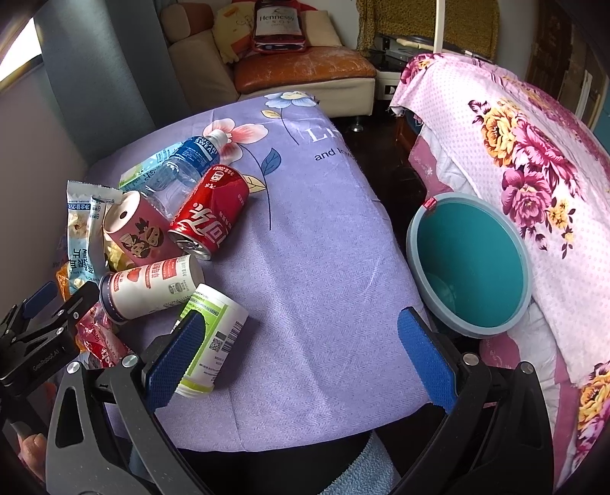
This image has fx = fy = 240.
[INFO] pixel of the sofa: <297, 72>
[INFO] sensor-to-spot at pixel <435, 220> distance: 14 in
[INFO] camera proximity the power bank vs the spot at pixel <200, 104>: no power bank visible
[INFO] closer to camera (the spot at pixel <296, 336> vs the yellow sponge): not in the image
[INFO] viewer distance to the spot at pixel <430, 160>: 23 in
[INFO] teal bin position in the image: <469, 263>
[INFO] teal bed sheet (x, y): no teal bed sheet in view
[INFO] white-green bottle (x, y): <217, 335>
